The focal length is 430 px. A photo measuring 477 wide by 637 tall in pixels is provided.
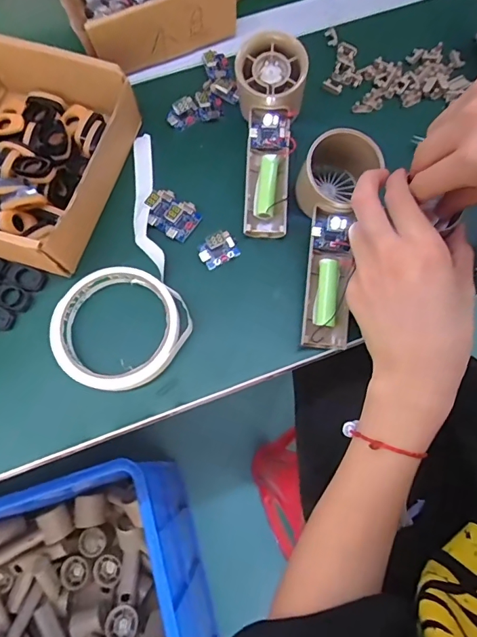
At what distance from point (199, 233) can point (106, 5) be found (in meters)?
0.26

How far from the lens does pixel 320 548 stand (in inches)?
11.36

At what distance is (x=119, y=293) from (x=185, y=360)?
0.08m

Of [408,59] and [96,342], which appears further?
[408,59]

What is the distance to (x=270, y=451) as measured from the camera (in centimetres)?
91.7

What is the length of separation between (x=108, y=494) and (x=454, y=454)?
2.208ft

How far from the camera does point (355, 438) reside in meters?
0.30

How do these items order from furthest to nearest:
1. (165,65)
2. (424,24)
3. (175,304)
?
1. (424,24)
2. (165,65)
3. (175,304)

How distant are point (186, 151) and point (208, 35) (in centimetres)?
11.6

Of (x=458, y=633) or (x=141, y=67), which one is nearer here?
(x=458, y=633)

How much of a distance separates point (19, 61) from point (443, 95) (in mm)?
375

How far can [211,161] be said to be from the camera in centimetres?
38.1

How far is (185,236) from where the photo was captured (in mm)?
357

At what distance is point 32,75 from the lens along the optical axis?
1.237 feet

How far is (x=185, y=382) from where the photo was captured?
33.0cm

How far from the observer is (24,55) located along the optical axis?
35.8cm

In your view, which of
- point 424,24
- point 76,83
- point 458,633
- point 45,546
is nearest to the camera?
point 458,633

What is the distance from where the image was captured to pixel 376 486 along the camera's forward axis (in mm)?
281

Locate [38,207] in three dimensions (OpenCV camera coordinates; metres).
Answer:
(-0.160, -0.089, 0.349)

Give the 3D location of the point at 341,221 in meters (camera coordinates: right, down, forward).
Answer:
(0.077, -0.072, 0.317)

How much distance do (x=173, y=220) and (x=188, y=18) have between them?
0.19 m

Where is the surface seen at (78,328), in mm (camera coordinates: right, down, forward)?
(-127, 8, 350)

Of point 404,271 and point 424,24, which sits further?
point 424,24
